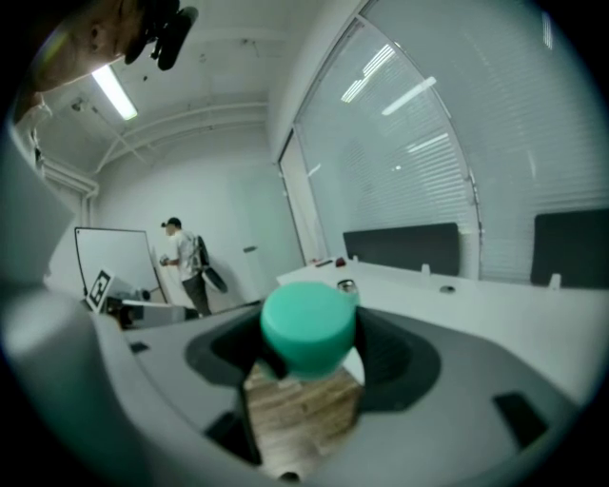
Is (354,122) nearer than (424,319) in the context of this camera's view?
No

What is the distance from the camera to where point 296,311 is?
77mm

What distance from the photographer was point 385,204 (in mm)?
767

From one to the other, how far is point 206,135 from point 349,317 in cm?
355.8

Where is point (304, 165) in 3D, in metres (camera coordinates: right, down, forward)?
(-0.024, -0.822, 1.476)

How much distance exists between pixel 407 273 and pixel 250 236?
6.983ft

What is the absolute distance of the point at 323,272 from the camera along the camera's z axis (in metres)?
1.09

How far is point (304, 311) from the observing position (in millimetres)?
77

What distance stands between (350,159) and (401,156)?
0.38m

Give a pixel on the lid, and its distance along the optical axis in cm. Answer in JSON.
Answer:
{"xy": [307, 328], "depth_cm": 6.9}

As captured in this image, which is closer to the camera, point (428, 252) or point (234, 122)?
point (428, 252)

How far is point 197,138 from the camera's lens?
2056mm

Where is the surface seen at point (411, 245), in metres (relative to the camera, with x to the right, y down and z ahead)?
(0.541, 0.033, 0.647)

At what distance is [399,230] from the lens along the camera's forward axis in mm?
695

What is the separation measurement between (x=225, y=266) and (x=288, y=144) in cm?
220.4

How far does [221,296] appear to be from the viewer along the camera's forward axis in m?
2.16

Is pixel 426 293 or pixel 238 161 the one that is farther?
pixel 238 161

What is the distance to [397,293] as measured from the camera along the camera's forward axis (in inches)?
21.62

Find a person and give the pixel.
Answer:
(186, 262)
